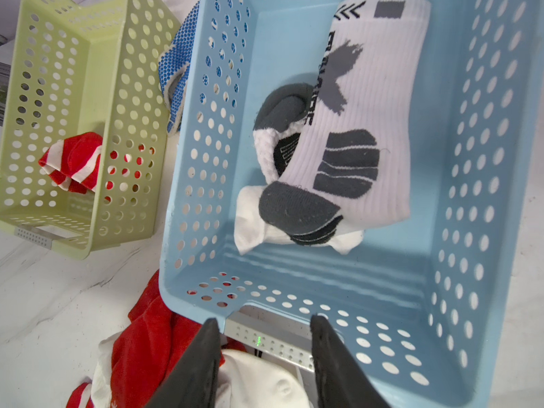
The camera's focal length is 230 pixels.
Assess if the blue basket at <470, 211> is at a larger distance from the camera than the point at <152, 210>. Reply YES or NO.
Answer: NO
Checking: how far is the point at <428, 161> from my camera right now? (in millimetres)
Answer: 197 mm
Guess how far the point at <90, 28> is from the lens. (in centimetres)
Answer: 32.5 cm
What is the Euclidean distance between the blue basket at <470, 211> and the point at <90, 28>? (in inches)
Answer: 19.6 in
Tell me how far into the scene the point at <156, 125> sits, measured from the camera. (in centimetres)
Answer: 27.3 cm
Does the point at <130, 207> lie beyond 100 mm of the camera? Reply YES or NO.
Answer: YES
